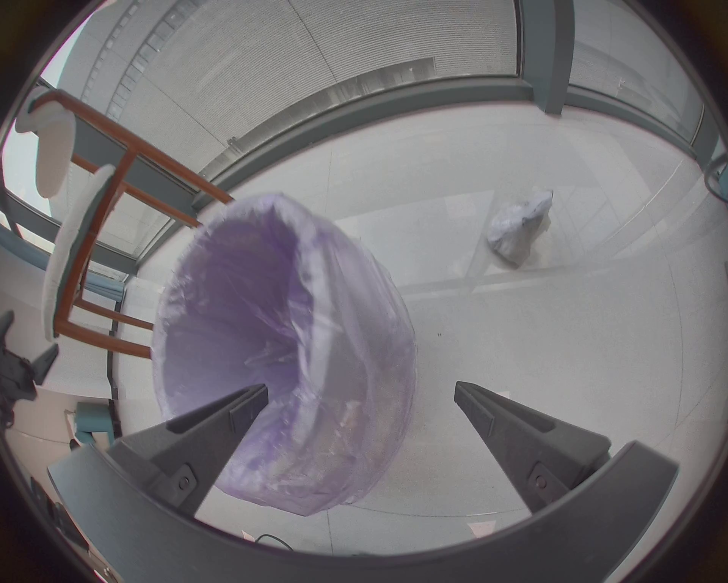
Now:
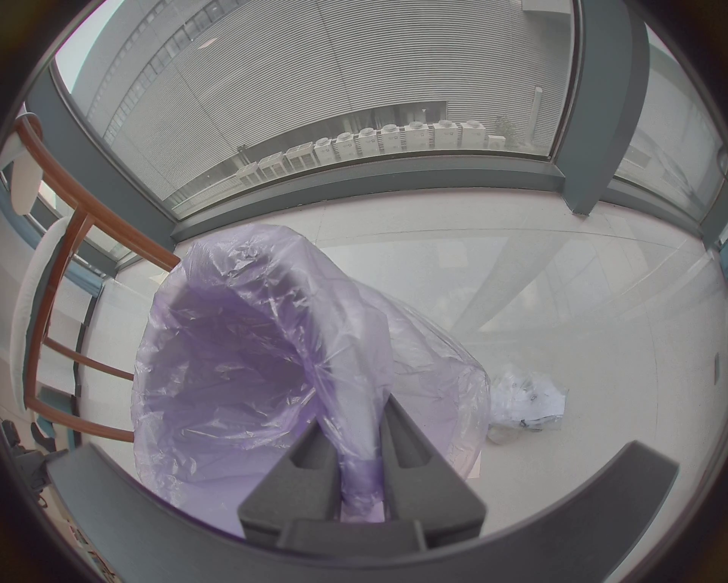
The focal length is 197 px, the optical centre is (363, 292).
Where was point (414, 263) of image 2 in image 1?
[415, 156]
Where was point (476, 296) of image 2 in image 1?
[469, 169]
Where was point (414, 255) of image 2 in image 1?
[413, 152]
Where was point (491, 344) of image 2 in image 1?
[489, 198]
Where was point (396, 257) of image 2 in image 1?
[399, 156]
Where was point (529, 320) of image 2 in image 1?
[519, 181]
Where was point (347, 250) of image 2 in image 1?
[358, 161]
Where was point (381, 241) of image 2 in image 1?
[384, 149]
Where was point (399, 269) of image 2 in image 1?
[403, 162]
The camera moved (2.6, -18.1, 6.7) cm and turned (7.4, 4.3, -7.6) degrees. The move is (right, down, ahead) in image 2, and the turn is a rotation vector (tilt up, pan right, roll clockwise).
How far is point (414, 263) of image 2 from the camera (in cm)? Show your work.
In image 1: (415, 156)
Lens distortion: too large to triangulate
Estimated depth ~ 35.8 cm
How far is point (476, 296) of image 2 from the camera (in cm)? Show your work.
In image 1: (469, 169)
Lens distortion: too large to triangulate
Estimated depth ~ 30.6 cm
